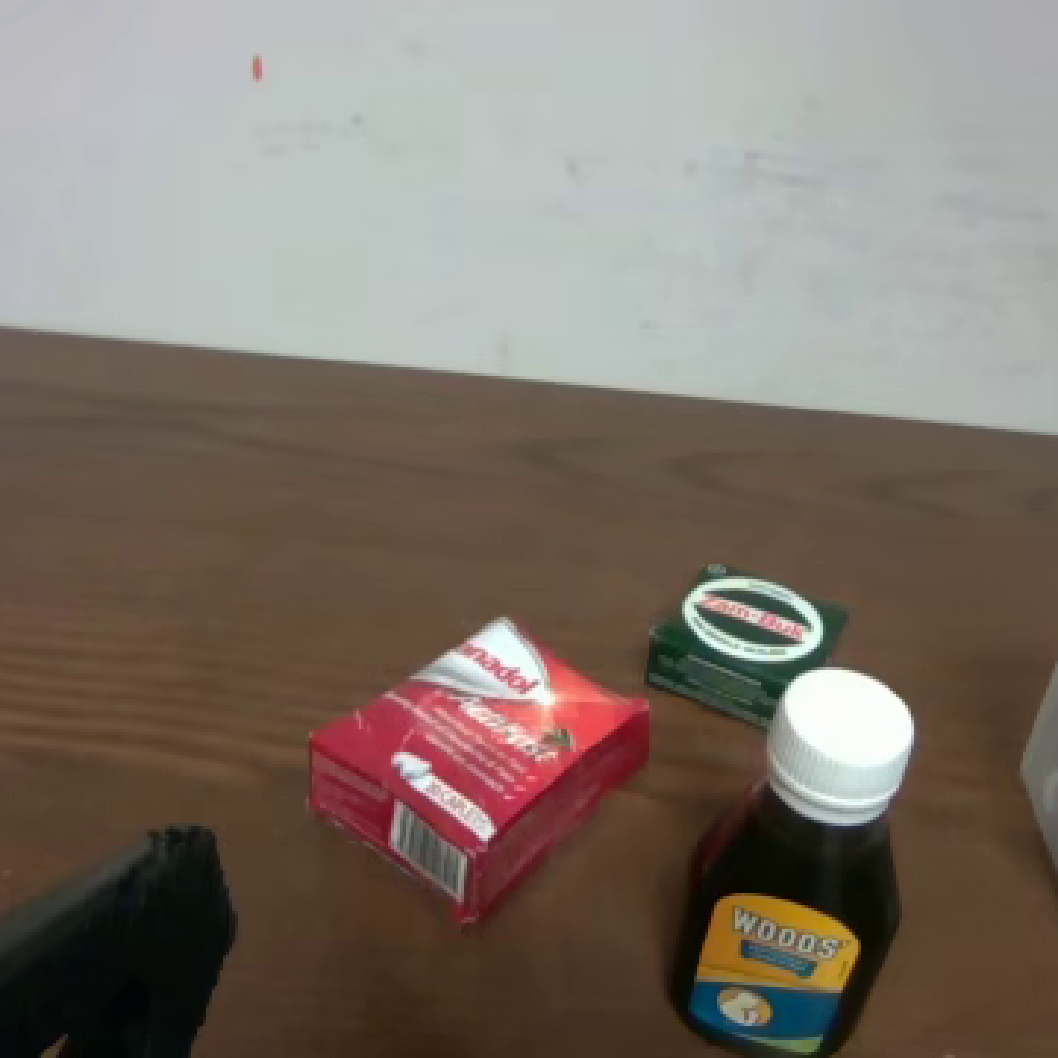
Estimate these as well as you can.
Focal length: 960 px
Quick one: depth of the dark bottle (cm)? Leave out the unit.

22.1

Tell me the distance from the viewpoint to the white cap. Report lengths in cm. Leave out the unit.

20.4

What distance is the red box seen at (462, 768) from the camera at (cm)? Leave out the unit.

28.1

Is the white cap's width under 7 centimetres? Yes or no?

yes

